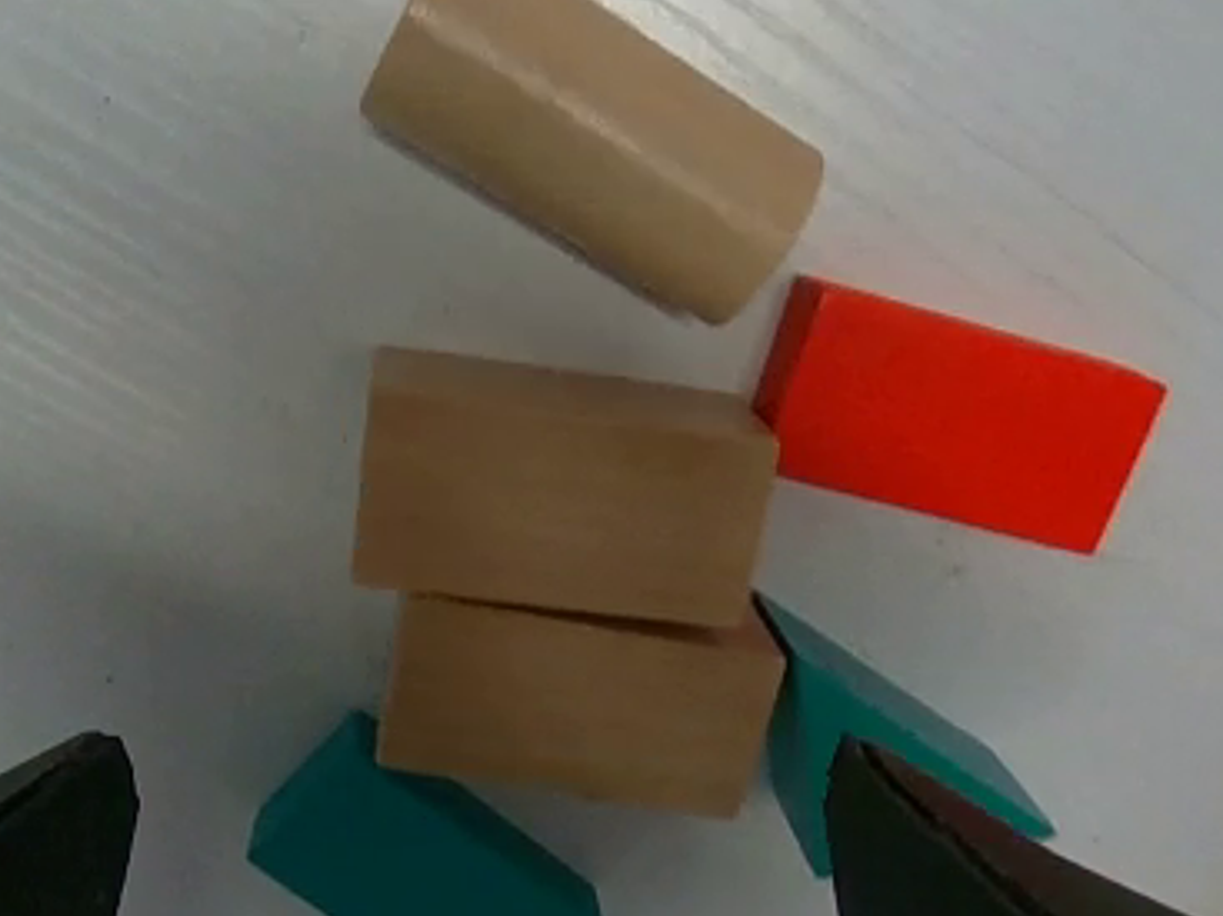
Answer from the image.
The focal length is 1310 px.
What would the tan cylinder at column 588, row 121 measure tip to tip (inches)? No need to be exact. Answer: about 2 inches
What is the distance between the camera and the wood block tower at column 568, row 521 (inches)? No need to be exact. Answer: about 6 inches
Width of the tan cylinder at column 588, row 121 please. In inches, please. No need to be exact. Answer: about 1 inch
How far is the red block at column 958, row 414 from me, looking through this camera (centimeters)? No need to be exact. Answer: about 17 centimeters
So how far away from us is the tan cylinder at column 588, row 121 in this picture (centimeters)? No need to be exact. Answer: about 14 centimeters
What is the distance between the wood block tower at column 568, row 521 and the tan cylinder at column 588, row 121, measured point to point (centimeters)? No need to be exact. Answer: about 5 centimeters
